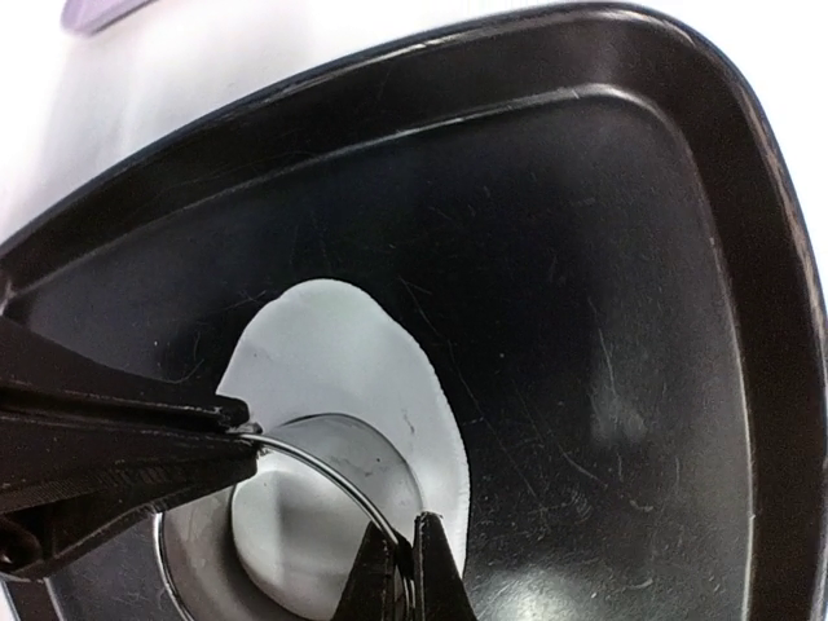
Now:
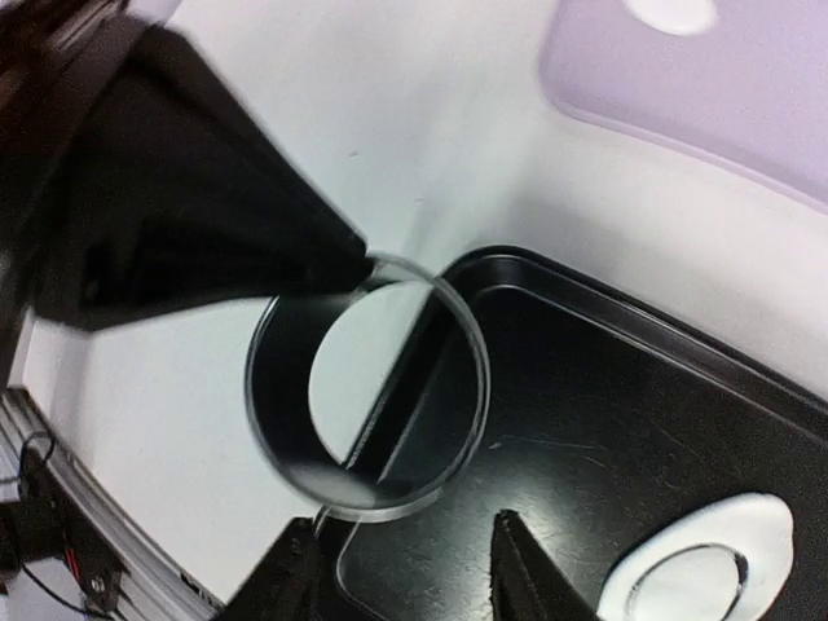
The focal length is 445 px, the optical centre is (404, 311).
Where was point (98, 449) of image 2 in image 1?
out of view
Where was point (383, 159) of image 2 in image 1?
out of view
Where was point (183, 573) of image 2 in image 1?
out of view
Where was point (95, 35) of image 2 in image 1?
moved
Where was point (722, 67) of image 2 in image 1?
out of view
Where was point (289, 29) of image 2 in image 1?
out of view
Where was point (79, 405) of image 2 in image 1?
out of view
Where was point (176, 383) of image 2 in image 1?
out of view
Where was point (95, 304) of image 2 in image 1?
on the gripper
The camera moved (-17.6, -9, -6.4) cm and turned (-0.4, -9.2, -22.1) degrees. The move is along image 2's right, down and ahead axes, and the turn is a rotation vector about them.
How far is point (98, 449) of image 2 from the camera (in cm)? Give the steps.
In image 1: out of view, so can't triangulate
Depth by eye ≈ 32.5 cm
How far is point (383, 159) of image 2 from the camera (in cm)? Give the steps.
In image 1: out of view, so can't triangulate
Depth by eye ≈ 26.9 cm
